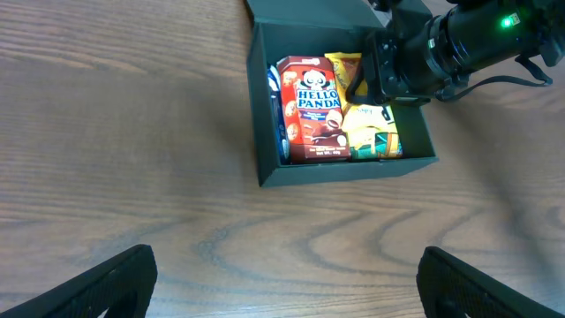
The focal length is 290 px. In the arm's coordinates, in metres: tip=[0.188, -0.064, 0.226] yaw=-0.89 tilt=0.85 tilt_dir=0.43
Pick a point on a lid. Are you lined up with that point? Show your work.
Lid: at (340, 13)
Going straight down, the gripper lands at: (224, 264)
Error right in the picture ≈ 0.126 m
Error up in the picture ≈ 0.327 m
Picture right, in the arm's axes = (cos(yaw), sin(yaw)) = (cos(-0.89), sin(-0.89)) = (0.629, -0.777)
Picture up, in the arm's axes = (-sin(yaw), cos(yaw)) = (0.777, 0.629)
Move = error right * picture right + error up * picture up = 0.126 * (0.629, -0.777) + 0.327 * (0.777, 0.629) = (0.333, 0.108) m
Goal = tip + move = (0.188, -0.064) + (0.333, 0.108) = (0.521, 0.044) m
Distance to move = sqrt(0.333^2 + 0.108^2) = 0.350 m
Lined up (within 0.02 m)? 0.350 >= 0.02, so no
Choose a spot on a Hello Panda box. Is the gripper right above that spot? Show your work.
Hello Panda box: at (309, 93)
Going straight down, the gripper lands at: (224, 264)
Error right in the picture ≈ 0.085 m
Error up in the picture ≈ 0.202 m
Picture right, in the arm's axes = (cos(yaw), sin(yaw)) = (cos(-0.89), sin(-0.89)) = (0.629, -0.777)
Picture up, in the arm's axes = (-sin(yaw), cos(yaw)) = (0.777, 0.629)
Move = error right * picture right + error up * picture up = 0.085 * (0.629, -0.777) + 0.202 * (0.777, 0.629) = (0.210, 0.061) m
Goal = tip + move = (0.188, -0.064) + (0.210, 0.061) = (0.398, -0.003) m
Distance to move = sqrt(0.210^2 + 0.061^2) = 0.219 m
Lined up (within 0.02 m)? 0.219 >= 0.02, so no
